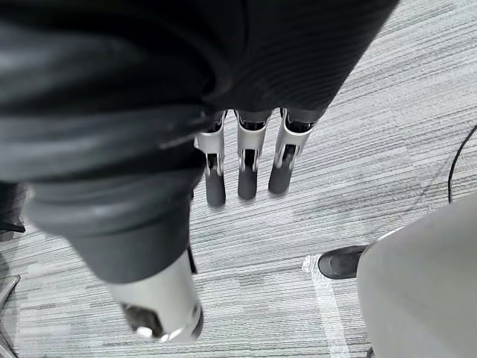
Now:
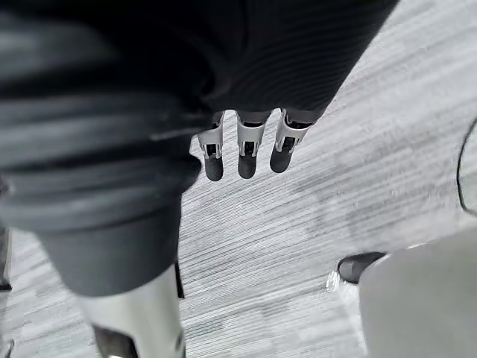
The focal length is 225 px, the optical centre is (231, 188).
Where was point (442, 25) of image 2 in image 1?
[459, 30]
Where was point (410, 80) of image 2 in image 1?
[418, 80]
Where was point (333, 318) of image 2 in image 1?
[303, 296]
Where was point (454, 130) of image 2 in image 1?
[452, 133]
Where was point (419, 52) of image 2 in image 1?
[432, 54]
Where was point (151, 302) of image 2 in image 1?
on the gripper
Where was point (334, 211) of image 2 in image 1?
[322, 200]
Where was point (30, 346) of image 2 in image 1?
[34, 285]
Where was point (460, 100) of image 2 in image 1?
[464, 106]
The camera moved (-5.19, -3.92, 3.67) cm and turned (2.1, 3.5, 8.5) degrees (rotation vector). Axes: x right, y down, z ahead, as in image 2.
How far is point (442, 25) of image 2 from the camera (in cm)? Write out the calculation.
In image 1: (459, 30)
Lens distortion: too large to triangulate
Depth ≈ 50.4 cm
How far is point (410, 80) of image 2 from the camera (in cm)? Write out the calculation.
In image 1: (418, 80)
Lens distortion: small
With the camera's turn undone = (418, 80) rotated by (-2.1, -3.5, -8.5) degrees = (377, 71)
Parallax in x = 377 - 410 = -33 px
Pixels from centre = 377 - 231 = 146 px
Depth = (focal length · move right - pixels from centre · move ahead) / parallax = (225 · (-5.19) - 146 · 3.67) / (-33) = (-1167.75 - 535.82) / (-33) = -1703.57 / (-33) = 51.6 cm
